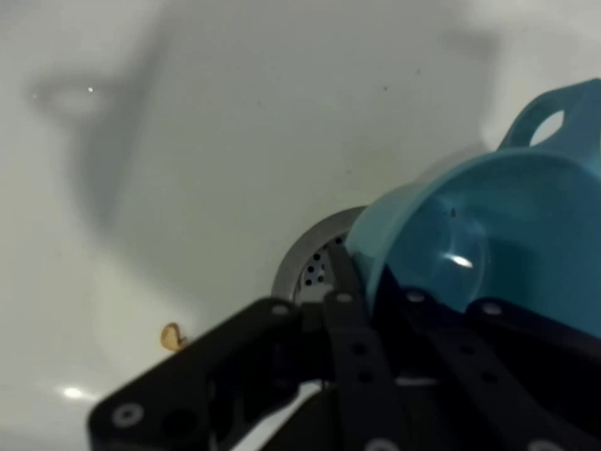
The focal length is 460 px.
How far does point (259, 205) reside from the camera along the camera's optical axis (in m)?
0.236

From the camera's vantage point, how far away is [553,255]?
18.6 centimetres

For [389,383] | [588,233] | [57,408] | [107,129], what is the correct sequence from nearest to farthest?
[389,383]
[588,233]
[107,129]
[57,408]

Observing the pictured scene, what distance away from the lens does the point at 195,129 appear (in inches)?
8.73

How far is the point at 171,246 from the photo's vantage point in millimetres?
233

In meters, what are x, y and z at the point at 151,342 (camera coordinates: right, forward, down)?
(-0.080, 0.242, 0.063)

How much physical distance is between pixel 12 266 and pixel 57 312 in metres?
0.032

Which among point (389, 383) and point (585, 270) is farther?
point (585, 270)

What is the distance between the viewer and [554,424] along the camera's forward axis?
7.7 cm

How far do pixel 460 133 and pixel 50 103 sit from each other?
203mm

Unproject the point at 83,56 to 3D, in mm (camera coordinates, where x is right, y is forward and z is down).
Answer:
(-100, 206, -78)

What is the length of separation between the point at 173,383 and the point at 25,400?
195 millimetres

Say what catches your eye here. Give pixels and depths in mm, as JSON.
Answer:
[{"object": "light-blue cup", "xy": [547, 225], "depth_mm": 184}, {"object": "metal drain", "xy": [290, 270], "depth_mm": 245}, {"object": "small brown scrap", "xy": [172, 337], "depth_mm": 243}]

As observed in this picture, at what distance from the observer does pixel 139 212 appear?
0.741ft

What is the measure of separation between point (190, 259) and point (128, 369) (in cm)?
7.0

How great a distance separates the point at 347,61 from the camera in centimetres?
22.6

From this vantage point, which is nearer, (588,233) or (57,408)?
(588,233)

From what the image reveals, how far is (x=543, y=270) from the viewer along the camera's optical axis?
19.1 centimetres
